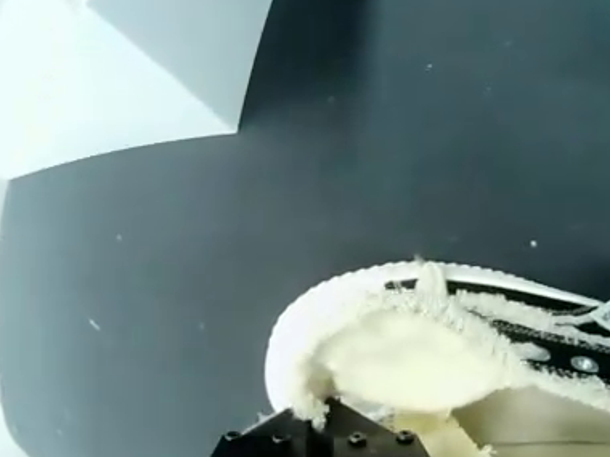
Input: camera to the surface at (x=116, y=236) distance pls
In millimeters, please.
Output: Around 242 mm.
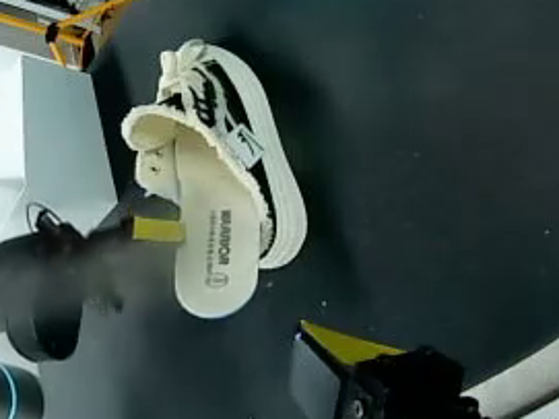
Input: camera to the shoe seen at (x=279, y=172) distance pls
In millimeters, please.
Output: Around 374 mm.
